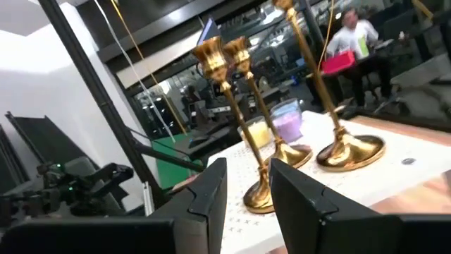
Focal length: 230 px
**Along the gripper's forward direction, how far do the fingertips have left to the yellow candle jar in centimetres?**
about 27.6 centimetres

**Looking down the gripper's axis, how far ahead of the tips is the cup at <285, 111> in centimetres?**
about 28.8 centimetres

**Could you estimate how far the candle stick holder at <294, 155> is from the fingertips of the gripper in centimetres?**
about 17.7 centimetres

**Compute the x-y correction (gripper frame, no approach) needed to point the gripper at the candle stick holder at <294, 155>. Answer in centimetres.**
right 6.8 centimetres / down 7.1 centimetres

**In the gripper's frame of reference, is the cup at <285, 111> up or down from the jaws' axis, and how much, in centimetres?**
down 5.8 centimetres

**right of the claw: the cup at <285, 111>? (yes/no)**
yes

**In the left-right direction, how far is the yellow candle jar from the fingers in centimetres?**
right 4.1 centimetres

